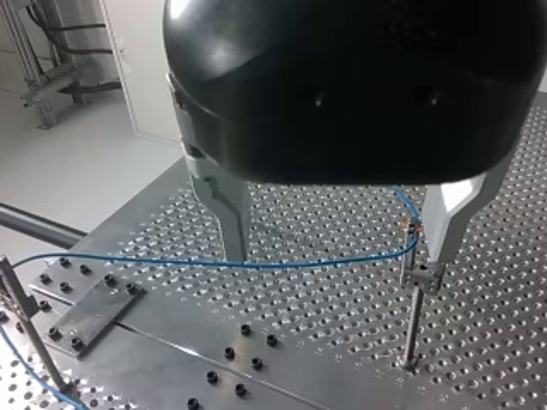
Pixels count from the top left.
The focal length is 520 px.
Which would the camera see as farther away: pixel <93, 28> or pixel <84, 214>?
A: pixel <84, 214>
B: pixel <93, 28>
B
Depth to pixel <53, 335>, please.
A: 0.27 meters
B: 1.05 meters
C: 0.53 meters
C
How much greater is the camera distance to pixel <173, 139> than to pixel <523, 378>?
A: 1.65 meters
B: 2.76 meters
A
Tell me if pixel <202, 287> is nearer to the camera than 1 meter.
A: Yes
B: No
A
Distance of pixel <120, 111> from the lens?
A: 3.38 meters
B: 2.40 meters
B
Please compute the straight-line distance between pixel <53, 335> and pixel <523, 378>.
A: 0.45 meters
B: 0.68 meters
A
